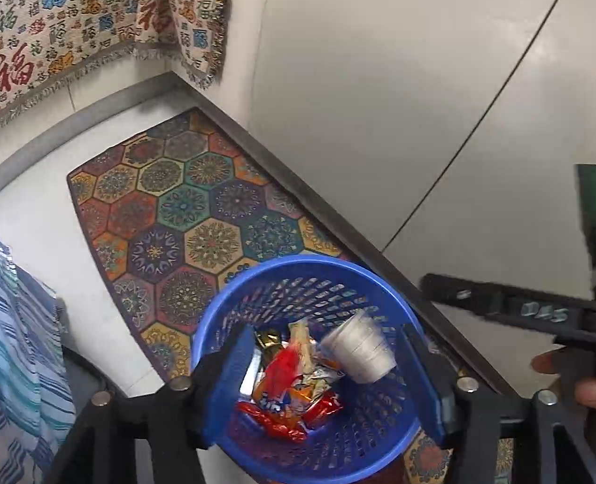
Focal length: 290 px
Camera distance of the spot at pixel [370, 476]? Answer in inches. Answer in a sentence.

The estimated depth of the spot at pixel [370, 476] from the camera is 13.2 inches.

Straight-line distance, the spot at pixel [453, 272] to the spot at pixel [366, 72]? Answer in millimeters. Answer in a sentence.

The distance separating the spot at pixel [453, 272] and the spot at pixel [366, 72] is roughly 326 millimeters.

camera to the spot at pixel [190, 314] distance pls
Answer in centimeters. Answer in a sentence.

Seen from the camera, the spot at pixel [190, 314] lies at a depth of 49.0 centimeters.

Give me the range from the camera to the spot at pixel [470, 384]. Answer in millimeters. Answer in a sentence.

From where the picture was taken, the spot at pixel [470, 384] is about 65 millimeters away.

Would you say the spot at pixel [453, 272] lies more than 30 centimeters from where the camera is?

yes

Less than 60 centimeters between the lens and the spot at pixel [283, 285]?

yes

